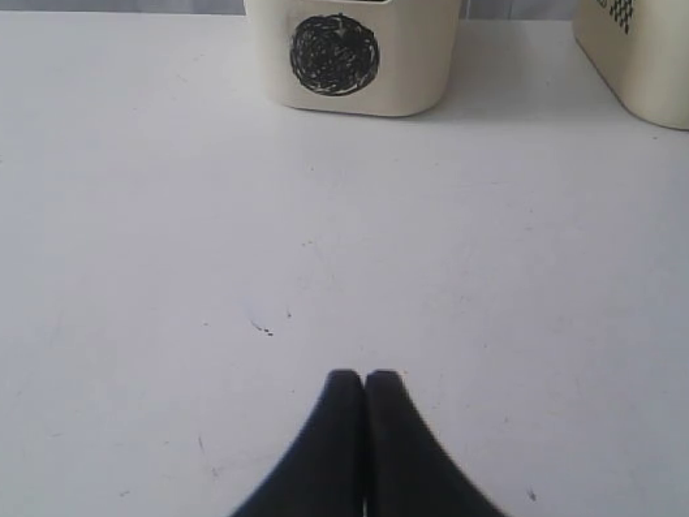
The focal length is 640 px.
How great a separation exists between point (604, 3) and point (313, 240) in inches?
13.06

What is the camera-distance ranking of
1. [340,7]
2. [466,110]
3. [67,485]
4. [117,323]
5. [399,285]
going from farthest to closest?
[466,110] → [340,7] → [399,285] → [117,323] → [67,485]

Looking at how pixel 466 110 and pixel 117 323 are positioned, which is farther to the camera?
pixel 466 110

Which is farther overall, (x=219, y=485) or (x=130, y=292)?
(x=130, y=292)

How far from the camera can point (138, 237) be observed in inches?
15.27

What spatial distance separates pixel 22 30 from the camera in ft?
2.09

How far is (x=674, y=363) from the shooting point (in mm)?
315

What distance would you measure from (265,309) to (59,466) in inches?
4.69

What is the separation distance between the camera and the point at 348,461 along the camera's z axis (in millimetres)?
85

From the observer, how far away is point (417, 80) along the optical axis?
479 millimetres

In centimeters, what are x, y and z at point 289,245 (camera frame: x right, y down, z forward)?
(-3.3, -0.8, 38.4)

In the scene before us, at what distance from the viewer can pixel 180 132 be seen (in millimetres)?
487

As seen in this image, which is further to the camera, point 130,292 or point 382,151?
point 382,151

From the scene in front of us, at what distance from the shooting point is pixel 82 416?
0.943 feet

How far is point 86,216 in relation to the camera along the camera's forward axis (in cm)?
40.4

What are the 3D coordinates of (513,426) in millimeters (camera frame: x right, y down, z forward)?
(75, 74, 285)

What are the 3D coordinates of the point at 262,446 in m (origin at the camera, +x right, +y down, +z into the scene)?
(-0.035, 0.080, 0.277)

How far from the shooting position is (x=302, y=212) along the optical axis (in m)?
0.41

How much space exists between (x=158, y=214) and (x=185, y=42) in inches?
10.96

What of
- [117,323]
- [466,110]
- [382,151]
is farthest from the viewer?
[466,110]

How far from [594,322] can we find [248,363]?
18.0 cm

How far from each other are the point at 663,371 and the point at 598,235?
10.9cm

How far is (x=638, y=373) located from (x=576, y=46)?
41.5cm
